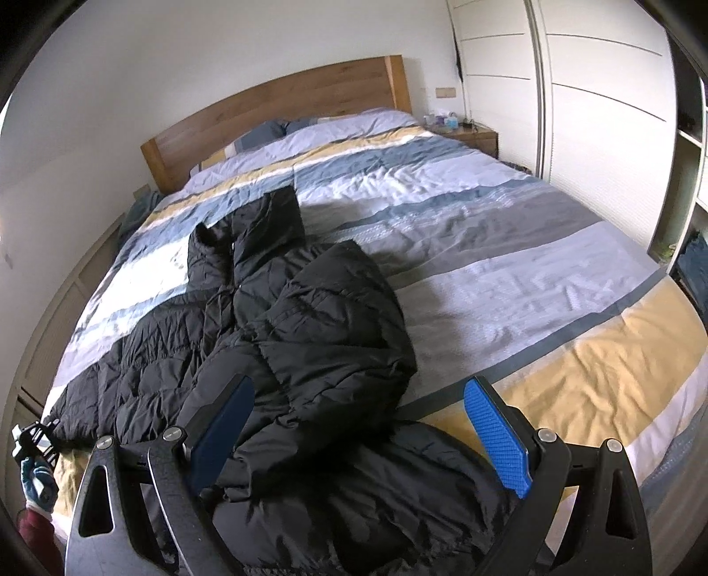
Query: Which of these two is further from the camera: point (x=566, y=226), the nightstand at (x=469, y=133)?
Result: The nightstand at (x=469, y=133).
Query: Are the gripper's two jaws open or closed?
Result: Open, with a gap between them
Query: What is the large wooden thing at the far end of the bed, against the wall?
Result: It is the bed's headboard.
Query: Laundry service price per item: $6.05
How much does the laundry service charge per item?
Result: The laundry service charges $6.05 per item.
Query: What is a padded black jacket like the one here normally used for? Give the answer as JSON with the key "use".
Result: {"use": "keeping a person warm in cold weather"}
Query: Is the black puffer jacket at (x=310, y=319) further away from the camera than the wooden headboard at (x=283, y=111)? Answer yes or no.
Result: No.
